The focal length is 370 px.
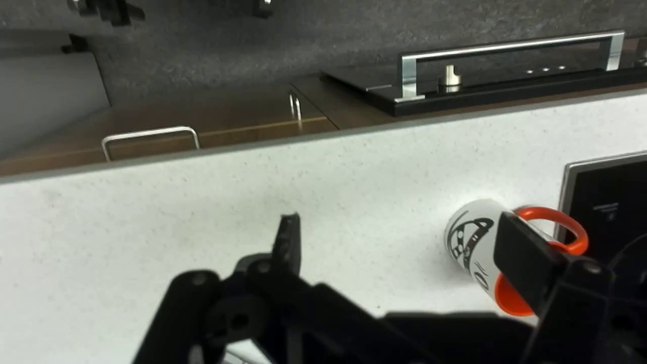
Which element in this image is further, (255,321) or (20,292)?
(20,292)

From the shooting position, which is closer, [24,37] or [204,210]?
[204,210]

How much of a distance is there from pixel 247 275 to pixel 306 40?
123.0 cm

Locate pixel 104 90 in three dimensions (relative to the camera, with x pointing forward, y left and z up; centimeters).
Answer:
(116.6, 69.4, 29.4)

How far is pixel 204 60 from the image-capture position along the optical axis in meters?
1.204

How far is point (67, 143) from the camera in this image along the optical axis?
607 mm

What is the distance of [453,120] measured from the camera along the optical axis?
386 millimetres

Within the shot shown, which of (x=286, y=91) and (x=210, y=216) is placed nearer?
(x=210, y=216)

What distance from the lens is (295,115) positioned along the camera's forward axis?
62.0 centimetres

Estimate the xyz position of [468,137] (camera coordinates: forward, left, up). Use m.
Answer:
(0.392, -0.151, 0.049)

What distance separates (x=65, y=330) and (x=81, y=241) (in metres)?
0.107

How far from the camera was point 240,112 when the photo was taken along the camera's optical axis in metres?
0.689

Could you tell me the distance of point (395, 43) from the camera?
128.3cm

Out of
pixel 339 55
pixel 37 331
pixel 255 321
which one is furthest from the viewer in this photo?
pixel 339 55

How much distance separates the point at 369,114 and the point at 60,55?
950 millimetres

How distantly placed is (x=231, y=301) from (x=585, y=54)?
34.35 inches

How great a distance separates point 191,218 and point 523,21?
55.60 inches

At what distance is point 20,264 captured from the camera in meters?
0.354

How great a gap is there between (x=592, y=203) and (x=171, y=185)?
1.567 feet

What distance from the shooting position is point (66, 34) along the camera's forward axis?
1092mm

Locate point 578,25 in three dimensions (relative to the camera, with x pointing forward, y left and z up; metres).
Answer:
(1.359, -0.926, 0.581)

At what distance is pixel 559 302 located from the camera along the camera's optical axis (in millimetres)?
91

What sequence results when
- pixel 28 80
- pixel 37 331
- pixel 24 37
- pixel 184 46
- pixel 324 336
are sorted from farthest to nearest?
pixel 184 46
pixel 24 37
pixel 28 80
pixel 37 331
pixel 324 336
